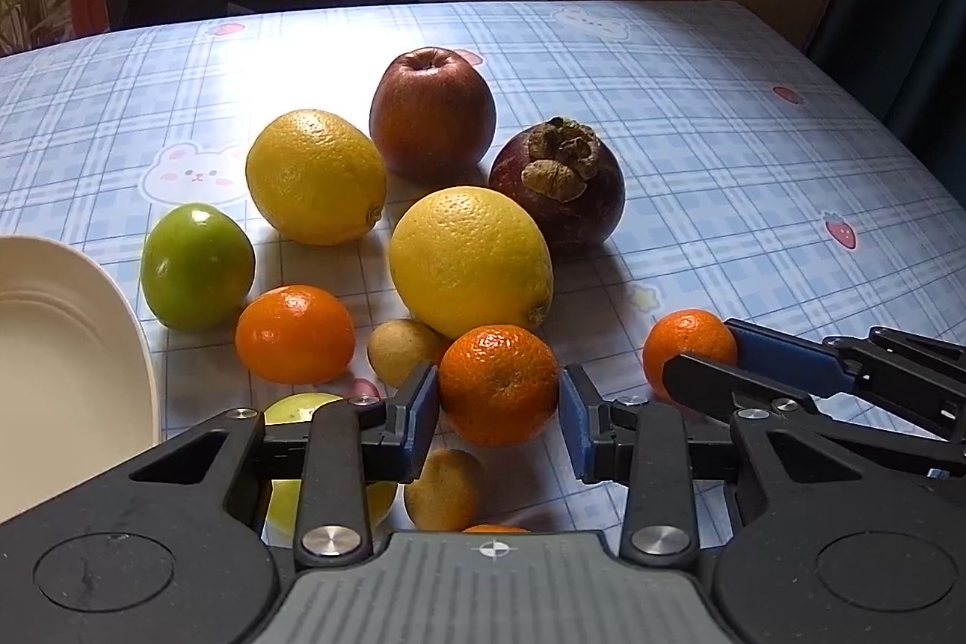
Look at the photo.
Input: Of the red apple located at x=434, y=106 and the green apple located at x=197, y=258, which is a longer way from the camera? Format: JSON
Output: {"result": "red apple"}
Input: Quick check: width of the red apple located at x=434, y=106 in centimetres? A rough figure will do. Format: JSON
Output: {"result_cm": 5}
Input: So how far away from us is the cream plate located at x=31, y=376 in this picture in centimetres? A rough figure will do. Format: JSON
Output: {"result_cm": 15}
